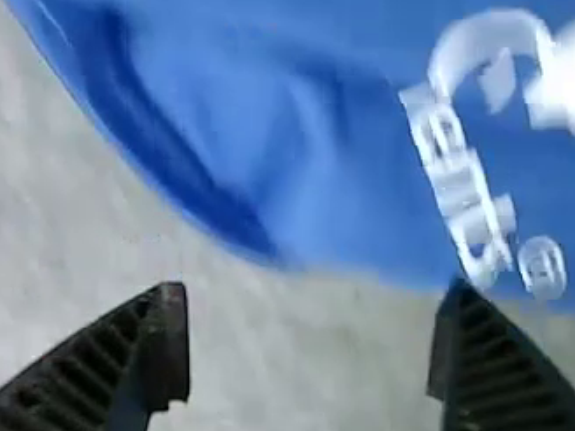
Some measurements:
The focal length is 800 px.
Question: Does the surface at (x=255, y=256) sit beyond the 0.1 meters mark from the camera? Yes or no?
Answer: Yes

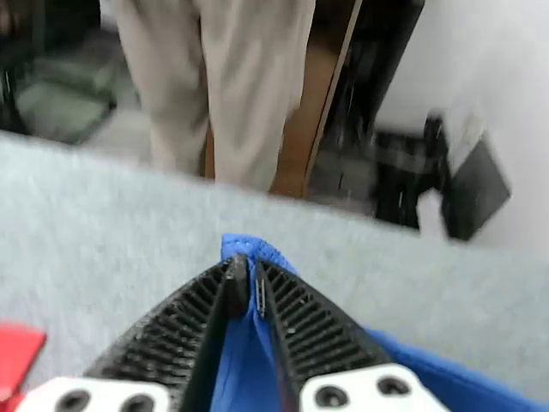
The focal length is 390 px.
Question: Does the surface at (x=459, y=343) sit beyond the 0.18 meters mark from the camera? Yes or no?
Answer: Yes

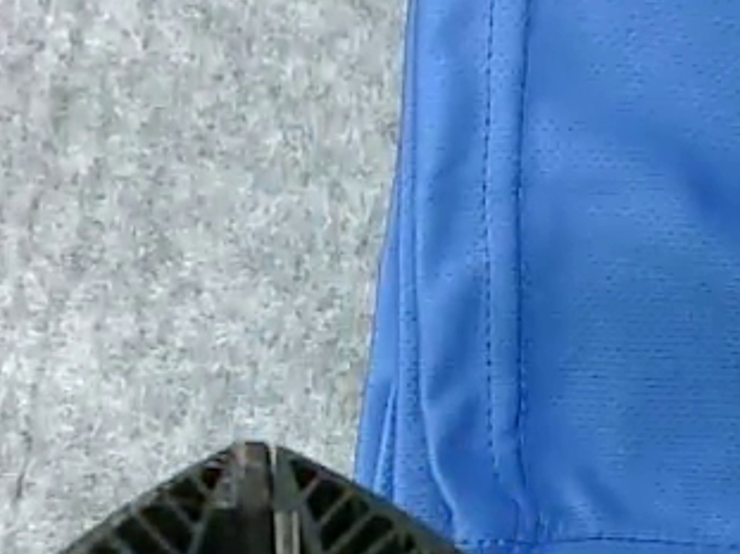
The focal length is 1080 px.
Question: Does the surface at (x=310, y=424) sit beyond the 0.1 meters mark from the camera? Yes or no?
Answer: Yes

